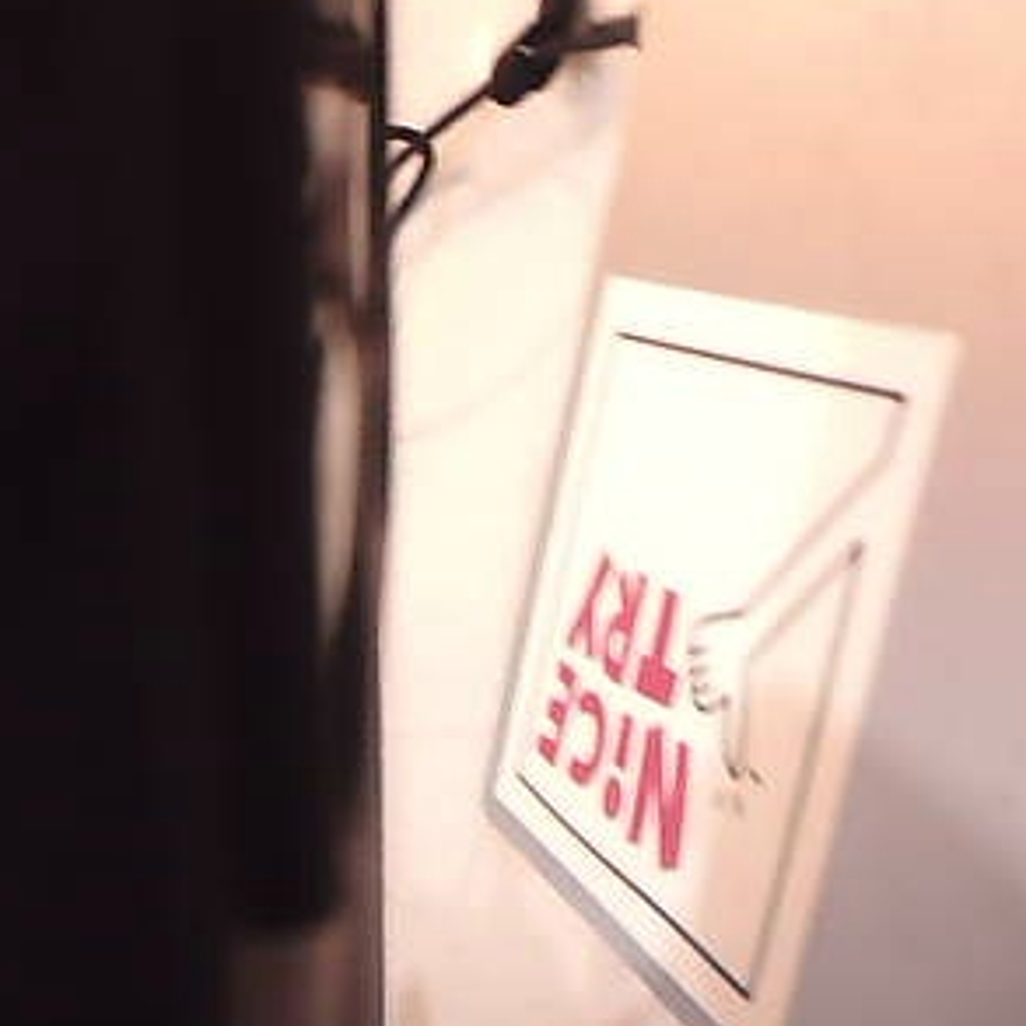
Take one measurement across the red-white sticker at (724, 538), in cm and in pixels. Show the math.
True size ≈ 9.2 cm
Edges: (620, 940), (784, 310)
Size in the image = sqrt((784 - 620)^2 + (940 - 310)^2) = 651 px
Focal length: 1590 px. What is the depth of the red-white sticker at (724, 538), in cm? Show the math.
Distance = focal length * true size / size in the image = 1590 * 9.2 / 651 = 22.5 cm
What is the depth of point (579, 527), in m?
0.26
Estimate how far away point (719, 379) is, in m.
0.22
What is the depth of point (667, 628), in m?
0.23
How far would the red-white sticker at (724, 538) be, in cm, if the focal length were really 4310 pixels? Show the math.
Distance = focal length * true size / size in the image = 4310 * 9.2 / 651 = 60.9 cm
